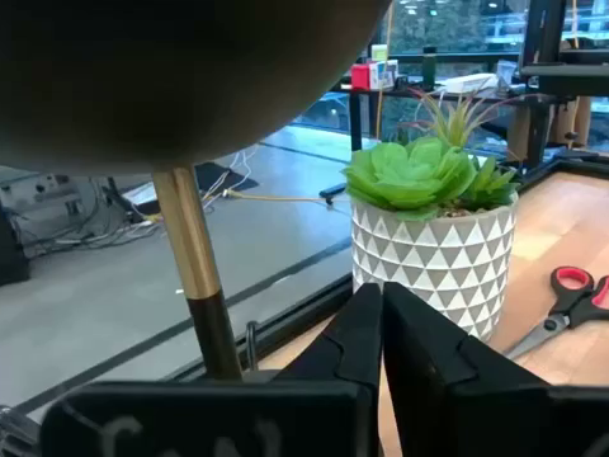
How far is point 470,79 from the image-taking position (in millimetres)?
2073

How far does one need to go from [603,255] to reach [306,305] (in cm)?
34.9

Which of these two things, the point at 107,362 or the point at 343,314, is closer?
the point at 343,314

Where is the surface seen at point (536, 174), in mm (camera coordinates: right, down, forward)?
(390, -91, 659)

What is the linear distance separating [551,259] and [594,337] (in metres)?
0.135

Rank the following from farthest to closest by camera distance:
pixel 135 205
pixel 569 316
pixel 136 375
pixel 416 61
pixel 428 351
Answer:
pixel 135 205 > pixel 416 61 > pixel 136 375 > pixel 569 316 > pixel 428 351

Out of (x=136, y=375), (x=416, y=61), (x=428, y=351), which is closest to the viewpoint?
(x=428, y=351)

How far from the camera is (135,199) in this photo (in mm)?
3014

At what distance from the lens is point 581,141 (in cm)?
269.7

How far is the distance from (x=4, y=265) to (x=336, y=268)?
69.57 inches

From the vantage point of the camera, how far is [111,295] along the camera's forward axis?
2.123 meters

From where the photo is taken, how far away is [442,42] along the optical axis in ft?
9.866

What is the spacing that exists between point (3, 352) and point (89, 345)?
0.350 m

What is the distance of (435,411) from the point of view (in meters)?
0.064

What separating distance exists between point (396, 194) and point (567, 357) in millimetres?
197

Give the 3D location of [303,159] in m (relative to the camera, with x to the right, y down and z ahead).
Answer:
(0.003, -0.668, 3.999)

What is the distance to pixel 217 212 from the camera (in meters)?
2.974

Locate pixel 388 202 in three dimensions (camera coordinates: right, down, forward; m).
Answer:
(0.061, -0.019, 0.291)

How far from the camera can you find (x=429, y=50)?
260.4 centimetres

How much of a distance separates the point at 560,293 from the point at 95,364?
173.0cm

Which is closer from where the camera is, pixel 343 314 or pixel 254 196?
pixel 343 314

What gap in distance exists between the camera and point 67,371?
64.64 inches

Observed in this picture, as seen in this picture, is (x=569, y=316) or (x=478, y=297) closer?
(x=478, y=297)
